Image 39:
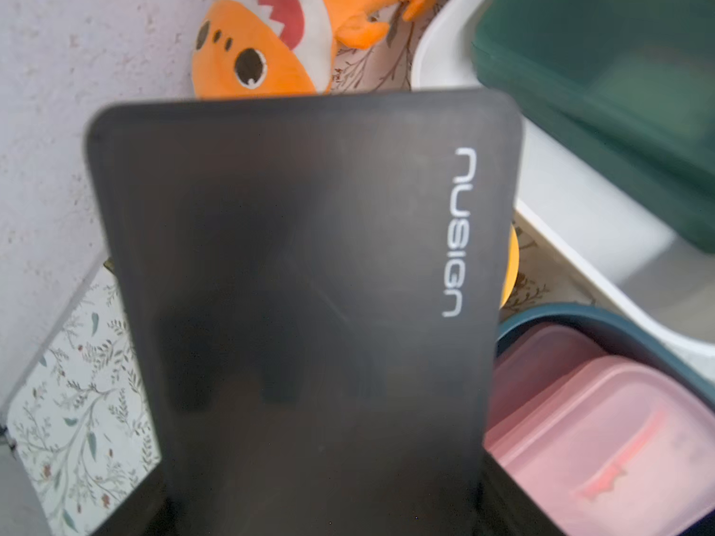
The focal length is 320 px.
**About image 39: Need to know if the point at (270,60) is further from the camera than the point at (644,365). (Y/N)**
Y

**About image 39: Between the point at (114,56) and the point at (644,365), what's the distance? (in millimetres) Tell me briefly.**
Just about 437 mm.

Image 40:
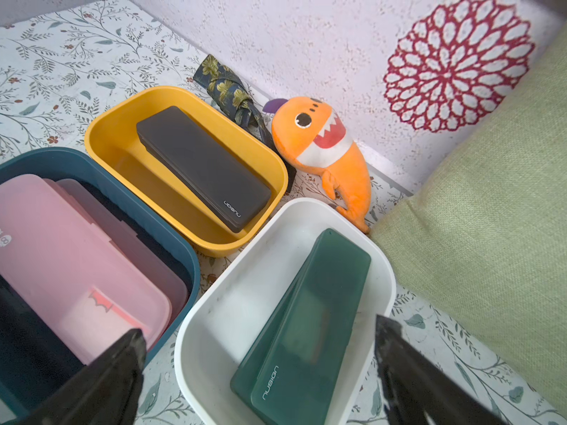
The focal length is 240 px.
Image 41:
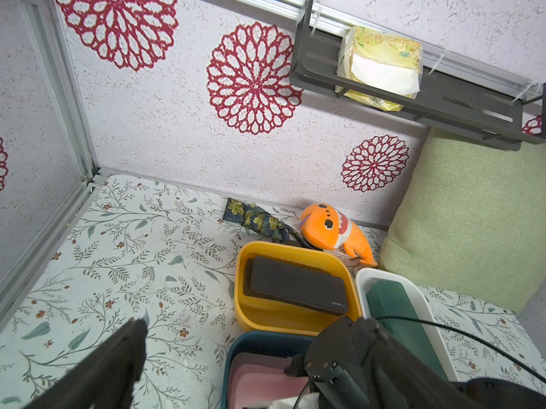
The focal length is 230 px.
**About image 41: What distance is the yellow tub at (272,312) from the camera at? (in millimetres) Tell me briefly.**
Around 446 mm.

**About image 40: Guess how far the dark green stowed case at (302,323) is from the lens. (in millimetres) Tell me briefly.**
Close to 262 mm.

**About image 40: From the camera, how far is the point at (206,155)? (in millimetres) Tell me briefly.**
314 mm, roughly.

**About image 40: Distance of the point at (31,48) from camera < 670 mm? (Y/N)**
Y

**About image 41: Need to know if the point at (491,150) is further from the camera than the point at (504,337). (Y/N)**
N

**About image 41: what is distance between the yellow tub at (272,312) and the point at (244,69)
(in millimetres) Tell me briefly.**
It comes to 455 mm.

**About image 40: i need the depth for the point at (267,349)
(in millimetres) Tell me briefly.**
255 mm.

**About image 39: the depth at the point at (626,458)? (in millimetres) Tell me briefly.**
It's 169 mm away.

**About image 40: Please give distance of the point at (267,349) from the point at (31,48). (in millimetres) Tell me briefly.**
Estimated: 610 mm.

